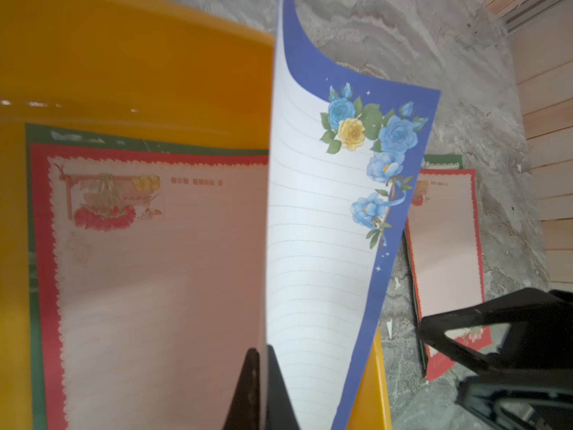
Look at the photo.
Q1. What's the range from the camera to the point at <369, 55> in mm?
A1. 311 mm

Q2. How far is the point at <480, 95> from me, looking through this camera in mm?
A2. 476 mm

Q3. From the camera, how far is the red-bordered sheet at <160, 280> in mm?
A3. 150 mm

